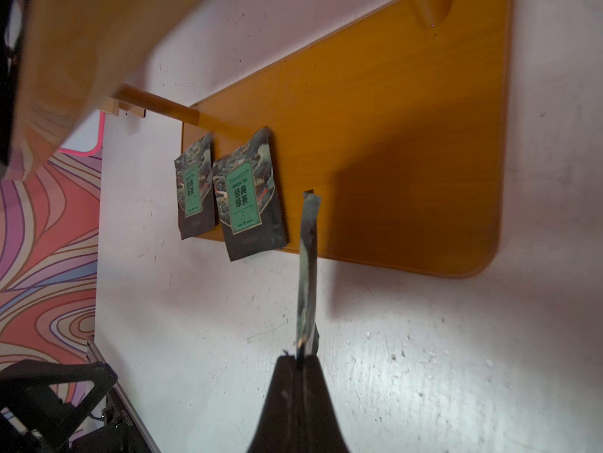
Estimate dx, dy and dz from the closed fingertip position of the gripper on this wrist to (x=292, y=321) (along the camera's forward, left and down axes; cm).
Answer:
(9.8, 0.8, 1.7)

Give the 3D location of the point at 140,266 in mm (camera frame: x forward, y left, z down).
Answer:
(399, 253, 59)

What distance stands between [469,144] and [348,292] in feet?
0.328

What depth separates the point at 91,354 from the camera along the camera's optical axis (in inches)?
22.68

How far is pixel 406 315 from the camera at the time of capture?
0.459 ft

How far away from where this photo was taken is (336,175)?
0.522 ft

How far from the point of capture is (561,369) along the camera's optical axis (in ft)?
0.328

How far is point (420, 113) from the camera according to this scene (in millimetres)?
127

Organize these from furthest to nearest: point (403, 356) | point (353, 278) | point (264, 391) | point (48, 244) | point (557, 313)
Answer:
1. point (48, 244)
2. point (264, 391)
3. point (353, 278)
4. point (403, 356)
5. point (557, 313)

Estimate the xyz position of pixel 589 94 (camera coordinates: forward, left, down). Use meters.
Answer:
(0.097, -0.111, -0.047)

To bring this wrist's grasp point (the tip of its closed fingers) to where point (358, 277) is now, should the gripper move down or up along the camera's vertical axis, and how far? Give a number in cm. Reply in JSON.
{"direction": "up", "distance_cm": 2.1}

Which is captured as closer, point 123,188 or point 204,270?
point 204,270

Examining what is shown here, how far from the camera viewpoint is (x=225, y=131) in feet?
0.790

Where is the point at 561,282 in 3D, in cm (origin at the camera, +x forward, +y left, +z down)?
(10.1, -10.4, 2.1)

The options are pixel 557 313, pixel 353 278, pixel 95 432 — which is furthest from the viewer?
pixel 95 432

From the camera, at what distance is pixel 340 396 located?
0.165 m

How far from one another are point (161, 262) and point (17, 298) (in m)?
0.444

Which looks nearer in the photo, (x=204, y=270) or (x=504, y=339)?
(x=504, y=339)

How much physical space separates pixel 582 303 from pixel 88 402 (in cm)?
28.9

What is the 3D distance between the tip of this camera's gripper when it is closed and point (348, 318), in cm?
7.3

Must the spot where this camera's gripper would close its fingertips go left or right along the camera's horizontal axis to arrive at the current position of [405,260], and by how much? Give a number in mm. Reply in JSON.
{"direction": "right", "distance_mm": 53}

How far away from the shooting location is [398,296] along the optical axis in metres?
0.143

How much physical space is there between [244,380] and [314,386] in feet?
0.602

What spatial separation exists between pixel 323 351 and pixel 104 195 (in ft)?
1.946

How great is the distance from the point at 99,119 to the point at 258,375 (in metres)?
0.402

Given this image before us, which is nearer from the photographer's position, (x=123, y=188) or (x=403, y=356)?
(x=403, y=356)

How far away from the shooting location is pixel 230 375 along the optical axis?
0.241 meters
